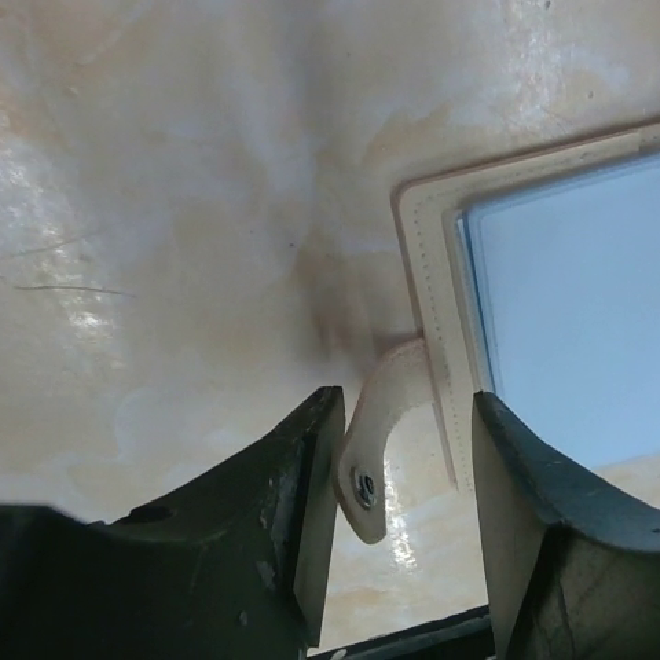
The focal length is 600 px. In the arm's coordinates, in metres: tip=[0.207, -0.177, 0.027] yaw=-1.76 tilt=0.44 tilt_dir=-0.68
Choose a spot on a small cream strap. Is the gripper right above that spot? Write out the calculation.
Small cream strap: pixel (399, 385)
Spot straight below the gripper: (392, 378)
Offset right in the image ≈ 0.002 m
Offset up in the image ≈ -0.003 m
Image right, in the arm's axes = (cos(yaw), sin(yaw)) = (cos(-1.76), sin(-1.76)) = (-0.188, -0.982)
Image up, in the arm's axes = (-sin(yaw), cos(yaw)) = (0.982, -0.188)
Move = offset right · image right + offset up · image up = 0.002 · (-0.188, -0.982) + (-0.003) · (0.982, -0.188) = (-0.003, -0.001) m
Target = tip + move = (0.207, -0.177) + (-0.003, -0.001) = (0.204, -0.178) m
Distance to move = √((-0.003)² + (-0.001)²) = 0.003 m
Lined up (within 0.02 m)? 0.003 < 0.02, so yes
